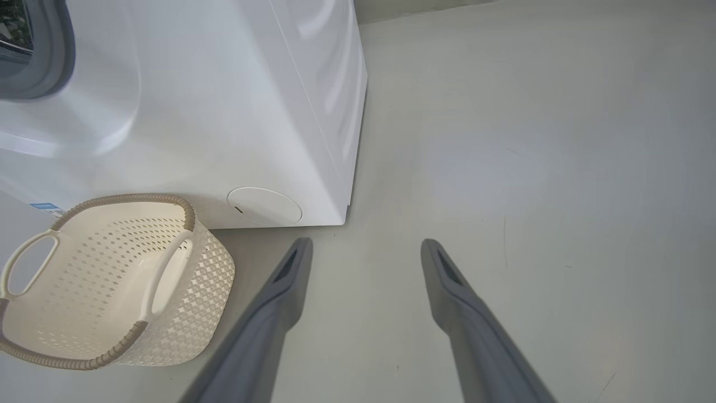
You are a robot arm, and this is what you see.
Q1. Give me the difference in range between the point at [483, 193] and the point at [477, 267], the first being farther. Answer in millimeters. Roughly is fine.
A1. 62

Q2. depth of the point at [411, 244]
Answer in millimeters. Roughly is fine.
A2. 404

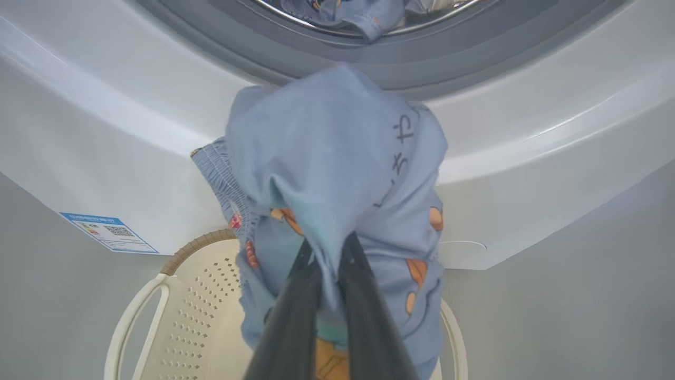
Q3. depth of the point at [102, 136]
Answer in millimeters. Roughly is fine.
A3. 183

